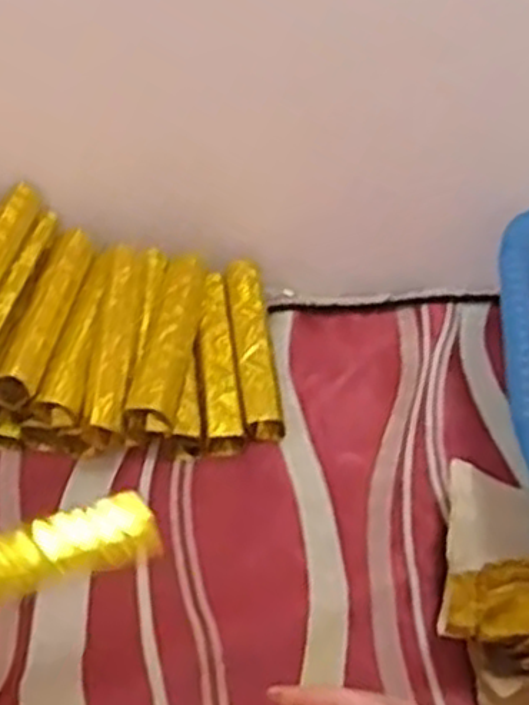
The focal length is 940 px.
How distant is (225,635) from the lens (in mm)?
469

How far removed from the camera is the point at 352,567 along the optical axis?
0.494 meters

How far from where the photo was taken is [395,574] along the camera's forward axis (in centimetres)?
49.2

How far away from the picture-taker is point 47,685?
44.8cm

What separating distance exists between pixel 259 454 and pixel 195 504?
0.050 m

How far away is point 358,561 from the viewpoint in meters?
0.497

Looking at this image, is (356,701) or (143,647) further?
(143,647)

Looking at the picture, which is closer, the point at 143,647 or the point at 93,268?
the point at 143,647

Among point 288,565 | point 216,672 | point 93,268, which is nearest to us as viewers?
point 216,672

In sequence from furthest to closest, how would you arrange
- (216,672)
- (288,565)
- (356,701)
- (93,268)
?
(93,268)
(288,565)
(216,672)
(356,701)

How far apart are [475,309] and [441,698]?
271 millimetres

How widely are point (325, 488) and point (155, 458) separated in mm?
100

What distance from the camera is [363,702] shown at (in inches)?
14.74

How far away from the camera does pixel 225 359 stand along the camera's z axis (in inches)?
22.85

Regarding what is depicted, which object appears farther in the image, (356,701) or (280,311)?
(280,311)

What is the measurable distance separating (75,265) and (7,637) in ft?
0.758

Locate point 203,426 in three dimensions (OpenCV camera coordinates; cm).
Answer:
(-3.5, 4.2, 54.8)

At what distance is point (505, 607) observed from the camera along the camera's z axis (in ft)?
1.330

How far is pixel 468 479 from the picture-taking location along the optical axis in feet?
1.622

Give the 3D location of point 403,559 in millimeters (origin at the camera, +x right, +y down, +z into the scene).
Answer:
(72, 106, 497)

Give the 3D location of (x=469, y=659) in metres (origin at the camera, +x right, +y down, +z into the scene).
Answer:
(0.096, 0.142, 0.454)

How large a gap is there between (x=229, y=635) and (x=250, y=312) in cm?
20.7

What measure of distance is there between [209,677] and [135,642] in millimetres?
40
